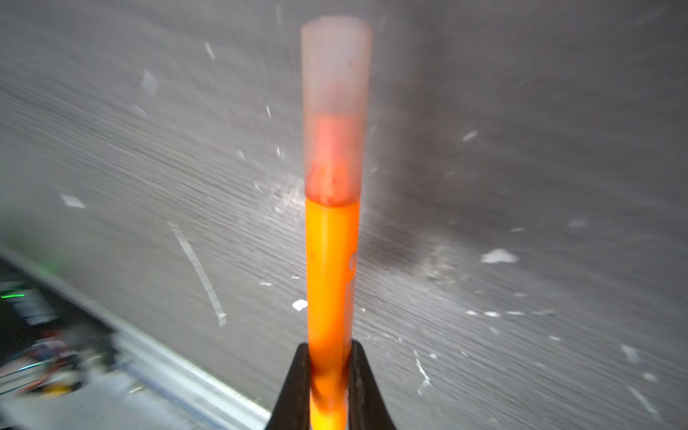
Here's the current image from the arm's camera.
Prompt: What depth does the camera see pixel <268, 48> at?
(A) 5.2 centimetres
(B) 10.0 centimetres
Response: (B) 10.0 centimetres

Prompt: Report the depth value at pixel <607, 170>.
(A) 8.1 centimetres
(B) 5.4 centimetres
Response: (A) 8.1 centimetres

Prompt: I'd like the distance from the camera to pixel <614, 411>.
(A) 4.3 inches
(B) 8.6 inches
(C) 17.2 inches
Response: (A) 4.3 inches

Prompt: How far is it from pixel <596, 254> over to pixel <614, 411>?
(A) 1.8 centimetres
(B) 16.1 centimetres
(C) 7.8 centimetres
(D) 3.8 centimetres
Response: (C) 7.8 centimetres

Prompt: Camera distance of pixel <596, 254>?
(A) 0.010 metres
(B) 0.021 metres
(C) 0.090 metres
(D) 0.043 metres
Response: (C) 0.090 metres

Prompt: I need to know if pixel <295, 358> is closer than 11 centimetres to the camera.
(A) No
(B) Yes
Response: (B) Yes

